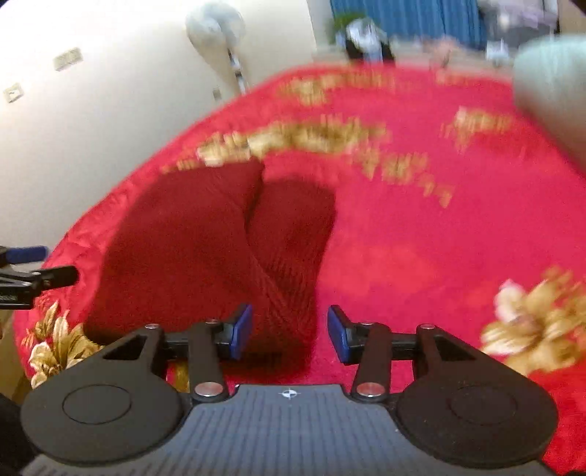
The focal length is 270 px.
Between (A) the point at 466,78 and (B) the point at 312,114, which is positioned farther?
(A) the point at 466,78

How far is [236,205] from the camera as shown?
275mm

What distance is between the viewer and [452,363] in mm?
61

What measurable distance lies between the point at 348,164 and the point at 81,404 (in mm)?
477

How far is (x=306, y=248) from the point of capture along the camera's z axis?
306 mm

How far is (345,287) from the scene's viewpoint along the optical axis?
0.279m

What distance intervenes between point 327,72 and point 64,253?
1269 millimetres

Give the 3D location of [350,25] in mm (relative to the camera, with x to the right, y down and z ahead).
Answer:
(455, -1667, 1551)

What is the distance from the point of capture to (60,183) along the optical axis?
102.4 cm

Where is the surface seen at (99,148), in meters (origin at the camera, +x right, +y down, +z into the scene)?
(-1.071, -0.543, 1.199)

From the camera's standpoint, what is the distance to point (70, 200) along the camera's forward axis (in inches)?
43.48

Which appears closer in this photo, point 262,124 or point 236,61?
point 262,124

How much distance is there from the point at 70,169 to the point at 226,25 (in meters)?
1.379

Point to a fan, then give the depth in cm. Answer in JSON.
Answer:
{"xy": [216, 26], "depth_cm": 139.3}

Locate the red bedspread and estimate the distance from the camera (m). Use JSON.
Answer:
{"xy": [421, 227], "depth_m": 0.317}

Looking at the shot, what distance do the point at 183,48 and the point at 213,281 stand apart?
6.742 ft

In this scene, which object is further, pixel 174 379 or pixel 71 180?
pixel 71 180

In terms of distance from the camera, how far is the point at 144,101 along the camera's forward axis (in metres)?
1.375

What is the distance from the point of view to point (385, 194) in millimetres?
377
